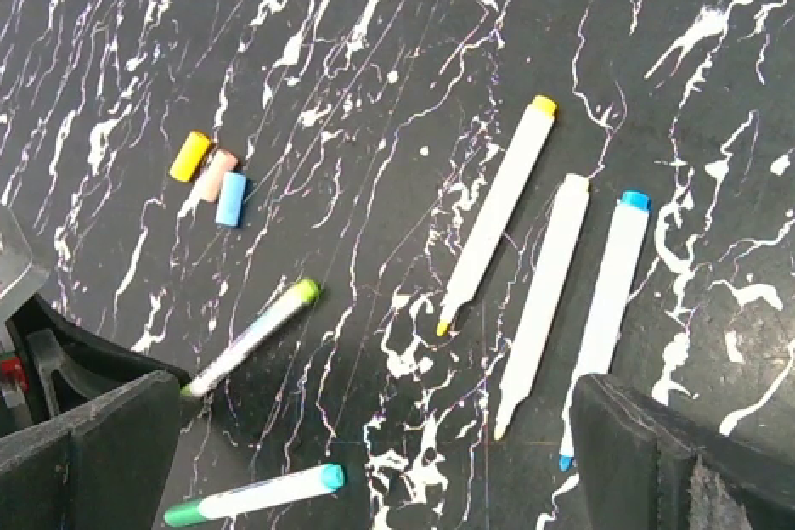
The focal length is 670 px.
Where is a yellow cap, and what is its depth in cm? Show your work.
Location: (192, 150)
Opposite edges: (177, 179), (202, 135)
Apparent span = √((202 − 177)² + (179 − 135)²) = 51 px
Physical span ≈ 3.1 cm
Depth = focal length × physical span ÷ apparent span = 670 × 3.1 ÷ 51 = 40.7 cm
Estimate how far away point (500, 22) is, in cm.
31.2
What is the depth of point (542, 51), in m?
0.30
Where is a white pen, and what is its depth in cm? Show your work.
Location: (573, 196)
Opposite edges: (502, 437), (579, 176)
Apparent span = √((579 − 502)² + (437 − 176)²) = 272 px
Physical span ≈ 11.1 cm
Depth = focal length × physical span ÷ apparent span = 670 × 11.1 ÷ 272 = 27.3 cm
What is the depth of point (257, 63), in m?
0.40
